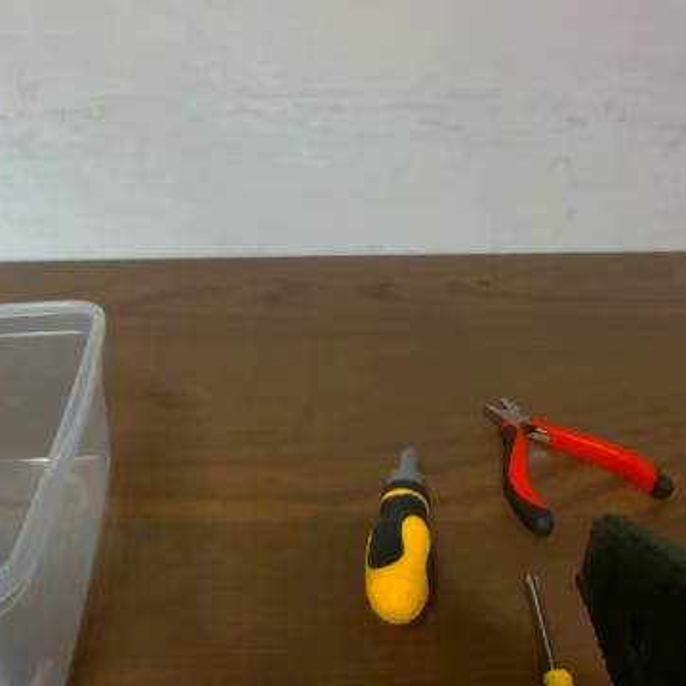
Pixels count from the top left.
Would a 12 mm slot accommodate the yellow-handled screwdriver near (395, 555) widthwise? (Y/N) N
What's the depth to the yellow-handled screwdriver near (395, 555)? 26.6 cm or so.
